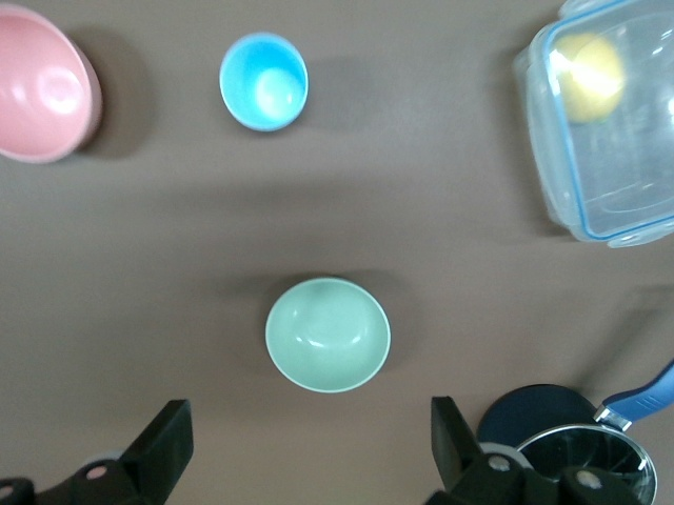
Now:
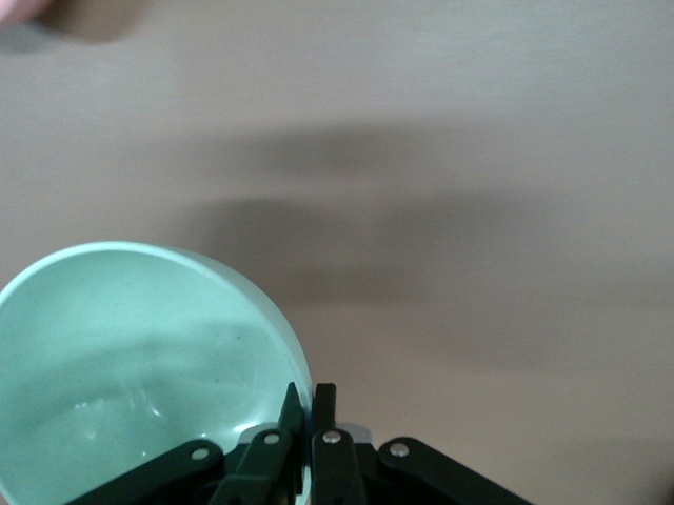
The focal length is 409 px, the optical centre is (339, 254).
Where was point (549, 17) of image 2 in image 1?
[373, 160]
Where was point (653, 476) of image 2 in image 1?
[465, 420]
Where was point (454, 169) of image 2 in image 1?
[331, 237]
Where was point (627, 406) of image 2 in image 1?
[444, 376]
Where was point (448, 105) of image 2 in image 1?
[326, 202]
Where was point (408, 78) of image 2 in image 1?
[303, 187]
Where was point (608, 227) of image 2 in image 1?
[417, 268]
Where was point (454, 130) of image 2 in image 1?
[330, 215]
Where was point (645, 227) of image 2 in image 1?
[436, 268]
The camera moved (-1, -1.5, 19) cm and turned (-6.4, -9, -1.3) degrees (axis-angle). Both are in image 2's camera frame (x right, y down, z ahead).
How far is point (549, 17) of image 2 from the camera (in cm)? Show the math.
Match in image 1: (373, 160)
Lens distortion: small
Without the rotation = (373, 160) rotated by (6.4, 9, 1.3) degrees = (444, 109)
Parallax in x = 444 − 549 = -105 px
Pixels from centre = 444 − 339 = 105 px
Depth = (focal length × move right − pixels from centre × move ahead) ÷ parallax = (409 × (-1) − 105 × 19) ÷ (-105) = (-409 − 1995) ÷ (-105) = -2404 ÷ (-105) = 22.9 cm
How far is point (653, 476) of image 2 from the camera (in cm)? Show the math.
Match in image 1: (465, 420)
Lens distortion: small
Without the rotation = (465, 420) rotated by (6.4, 9, 1.3) degrees = (529, 381)
Parallax in x = 529 − 653 = -124 px
Pixels from centre = 529 − 339 = 190 px
Depth = (focal length × move right − pixels from centre × move ahead) ÷ parallax = (409 × (-1) − 190 × 19) ÷ (-124) = (-409 − 3610) ÷ (-124) = -4019 ÷ (-124) = 32.4 cm
